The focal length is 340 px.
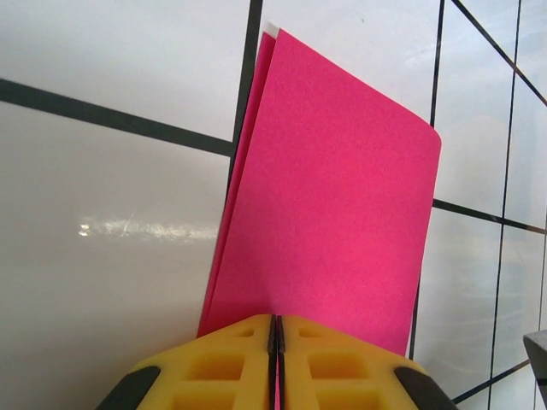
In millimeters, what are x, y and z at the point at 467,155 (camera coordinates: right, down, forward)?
(103, -27, 176)

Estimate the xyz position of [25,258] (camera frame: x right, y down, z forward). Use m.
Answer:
(-0.045, 0.009, 0.062)

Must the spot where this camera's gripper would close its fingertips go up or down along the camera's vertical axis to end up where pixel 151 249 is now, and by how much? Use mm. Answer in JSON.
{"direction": "up", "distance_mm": 25}

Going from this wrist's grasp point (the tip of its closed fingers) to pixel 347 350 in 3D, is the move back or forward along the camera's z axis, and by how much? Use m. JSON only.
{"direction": "back", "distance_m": 0.023}

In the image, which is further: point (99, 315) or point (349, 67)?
point (349, 67)

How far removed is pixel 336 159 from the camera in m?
0.112

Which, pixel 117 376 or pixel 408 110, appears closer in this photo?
pixel 117 376

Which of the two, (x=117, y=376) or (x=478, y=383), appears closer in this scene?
(x=117, y=376)

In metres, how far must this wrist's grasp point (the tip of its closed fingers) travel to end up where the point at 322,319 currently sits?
0.022

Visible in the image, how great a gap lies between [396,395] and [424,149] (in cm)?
11.6

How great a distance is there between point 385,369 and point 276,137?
0.064 meters

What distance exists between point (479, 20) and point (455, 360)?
182 mm

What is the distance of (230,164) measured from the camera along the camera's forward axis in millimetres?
88

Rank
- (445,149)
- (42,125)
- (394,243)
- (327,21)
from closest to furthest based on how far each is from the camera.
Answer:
1. (42,125)
2. (327,21)
3. (394,243)
4. (445,149)

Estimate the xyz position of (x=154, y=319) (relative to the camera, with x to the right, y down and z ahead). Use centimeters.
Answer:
(-2.7, 2.6, 7.7)

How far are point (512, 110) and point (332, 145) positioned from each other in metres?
0.178

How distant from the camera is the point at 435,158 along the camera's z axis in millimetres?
153

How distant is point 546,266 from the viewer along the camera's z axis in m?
0.277

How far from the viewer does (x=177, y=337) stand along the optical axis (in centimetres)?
8.0

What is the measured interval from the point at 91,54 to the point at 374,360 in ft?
0.274

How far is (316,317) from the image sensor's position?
108mm

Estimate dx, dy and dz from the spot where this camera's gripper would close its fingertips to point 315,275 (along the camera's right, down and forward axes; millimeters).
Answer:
(13, -12, 14)

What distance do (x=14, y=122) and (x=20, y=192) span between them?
1.3cm

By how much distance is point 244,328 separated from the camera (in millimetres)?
82

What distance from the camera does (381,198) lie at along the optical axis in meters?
0.128

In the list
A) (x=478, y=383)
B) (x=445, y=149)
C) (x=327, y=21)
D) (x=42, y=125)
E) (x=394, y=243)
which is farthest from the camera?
(x=478, y=383)

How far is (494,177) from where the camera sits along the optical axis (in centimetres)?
20.1
